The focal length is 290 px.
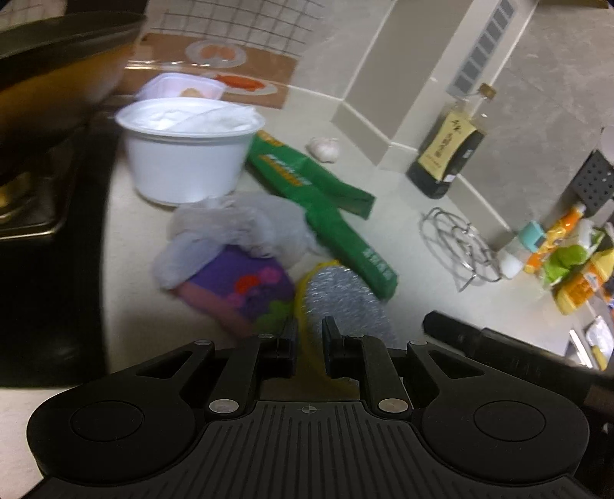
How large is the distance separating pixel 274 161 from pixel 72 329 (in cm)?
28.0

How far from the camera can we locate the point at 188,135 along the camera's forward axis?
0.19 metres

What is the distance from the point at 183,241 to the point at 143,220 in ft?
0.30

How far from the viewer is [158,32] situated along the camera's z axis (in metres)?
0.33

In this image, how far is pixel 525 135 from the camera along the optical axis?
0.43 metres

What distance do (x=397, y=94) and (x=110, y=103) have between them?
1.730ft

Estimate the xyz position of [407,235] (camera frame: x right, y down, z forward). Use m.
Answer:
(0.145, -0.026, 0.401)

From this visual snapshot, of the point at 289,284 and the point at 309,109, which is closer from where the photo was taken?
the point at 289,284

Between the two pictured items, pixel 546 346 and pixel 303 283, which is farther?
pixel 546 346

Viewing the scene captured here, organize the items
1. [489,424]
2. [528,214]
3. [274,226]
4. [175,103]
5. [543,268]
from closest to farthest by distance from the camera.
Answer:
[489,424]
[274,226]
[175,103]
[528,214]
[543,268]

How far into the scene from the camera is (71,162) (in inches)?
8.79

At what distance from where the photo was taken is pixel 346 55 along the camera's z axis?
51.7 centimetres

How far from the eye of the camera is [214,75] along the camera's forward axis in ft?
1.44

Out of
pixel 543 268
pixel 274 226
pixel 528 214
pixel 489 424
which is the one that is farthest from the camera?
pixel 543 268

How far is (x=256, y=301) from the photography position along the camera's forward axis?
0.624 ft

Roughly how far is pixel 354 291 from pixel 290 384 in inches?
3.55

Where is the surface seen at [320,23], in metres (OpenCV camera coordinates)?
(0.027, -0.460, 0.437)

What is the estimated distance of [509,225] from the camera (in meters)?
0.50

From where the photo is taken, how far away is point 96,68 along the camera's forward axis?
119 millimetres

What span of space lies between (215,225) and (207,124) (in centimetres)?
12.3

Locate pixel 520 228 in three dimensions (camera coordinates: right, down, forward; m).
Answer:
(0.443, -0.053, 0.477)

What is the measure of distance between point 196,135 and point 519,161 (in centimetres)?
59.9

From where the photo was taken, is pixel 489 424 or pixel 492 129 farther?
pixel 492 129
